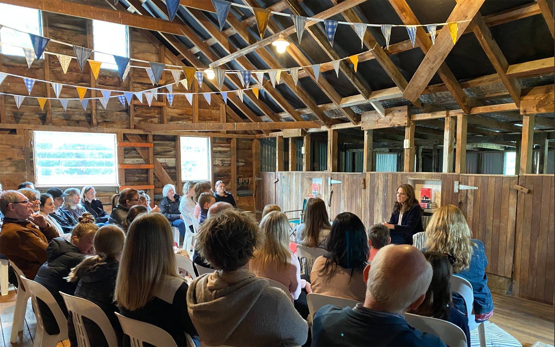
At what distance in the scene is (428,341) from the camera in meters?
1.07

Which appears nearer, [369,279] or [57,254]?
[369,279]

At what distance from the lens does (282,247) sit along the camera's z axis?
2.13m

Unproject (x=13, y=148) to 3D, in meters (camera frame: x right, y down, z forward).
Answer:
(-5.17, -0.49, 5.93)

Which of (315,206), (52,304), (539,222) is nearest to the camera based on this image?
(52,304)

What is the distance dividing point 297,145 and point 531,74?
529cm

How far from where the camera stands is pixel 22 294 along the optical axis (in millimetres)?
2596

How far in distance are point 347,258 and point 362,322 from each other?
81 cm

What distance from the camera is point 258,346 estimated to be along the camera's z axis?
1272 mm

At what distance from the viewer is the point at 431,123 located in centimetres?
570

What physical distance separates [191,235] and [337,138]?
170 inches

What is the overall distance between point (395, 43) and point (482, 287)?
10.6 feet

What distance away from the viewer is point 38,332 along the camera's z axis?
7.17ft

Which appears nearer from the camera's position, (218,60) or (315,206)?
(315,206)

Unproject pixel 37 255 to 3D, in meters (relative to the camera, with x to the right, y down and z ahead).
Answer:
(-1.96, 0.67, 2.47)

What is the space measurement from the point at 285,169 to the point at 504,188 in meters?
5.46

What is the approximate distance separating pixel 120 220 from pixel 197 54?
488 centimetres

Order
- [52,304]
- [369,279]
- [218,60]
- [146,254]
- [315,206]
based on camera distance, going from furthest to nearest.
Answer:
1. [218,60]
2. [315,206]
3. [52,304]
4. [146,254]
5. [369,279]

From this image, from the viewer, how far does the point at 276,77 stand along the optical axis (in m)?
4.85

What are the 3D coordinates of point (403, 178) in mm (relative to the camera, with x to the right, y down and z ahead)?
(2070, 77, 4961)

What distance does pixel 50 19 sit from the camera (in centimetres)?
617

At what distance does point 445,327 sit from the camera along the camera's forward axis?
1.39m

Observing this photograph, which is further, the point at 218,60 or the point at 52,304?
the point at 218,60
